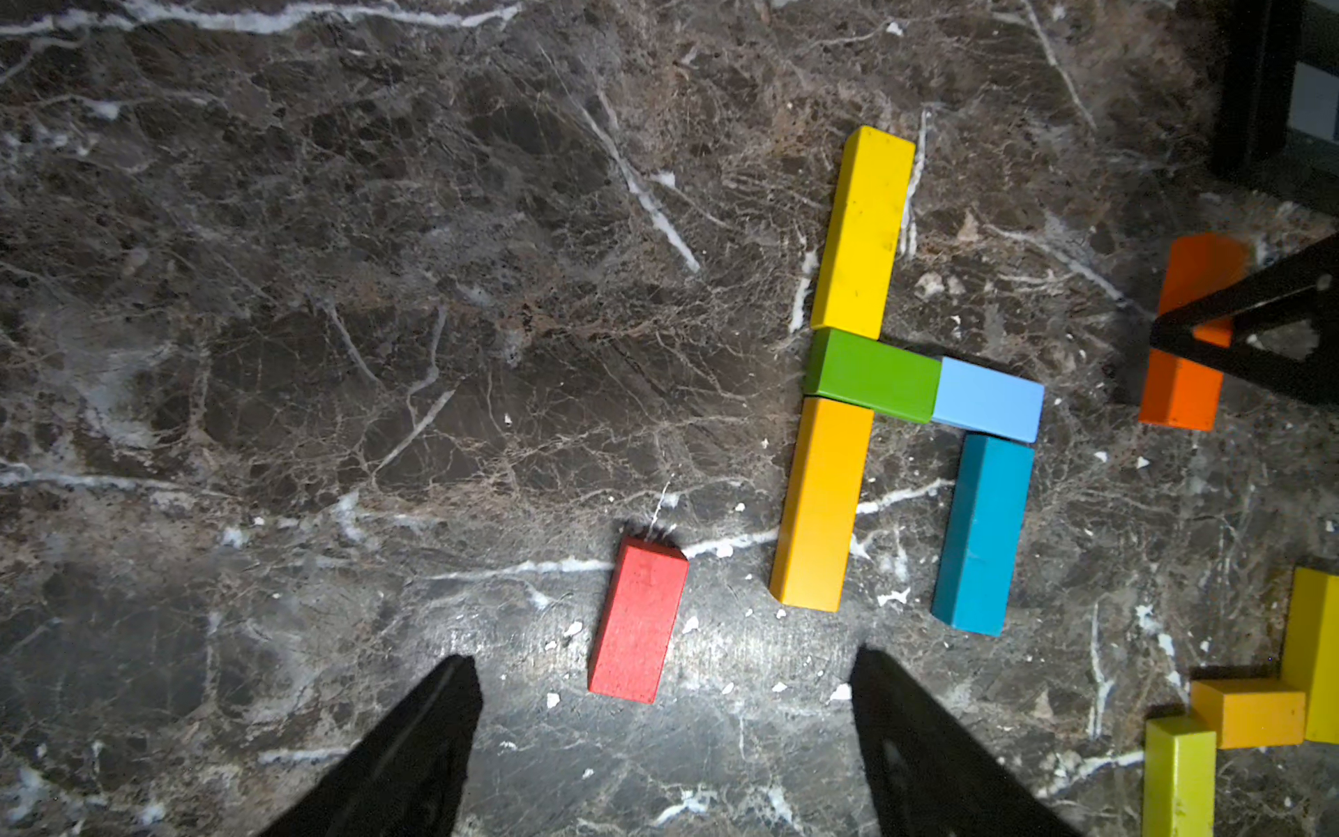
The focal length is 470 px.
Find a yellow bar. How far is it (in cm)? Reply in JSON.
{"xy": [862, 228], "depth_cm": 22.0}
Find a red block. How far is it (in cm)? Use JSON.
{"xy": [639, 605], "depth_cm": 20.4}
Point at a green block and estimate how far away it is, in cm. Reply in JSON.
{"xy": [862, 373], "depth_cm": 22.0}
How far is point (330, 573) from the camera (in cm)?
19.6
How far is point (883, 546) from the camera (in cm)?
23.9
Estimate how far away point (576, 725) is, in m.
0.214
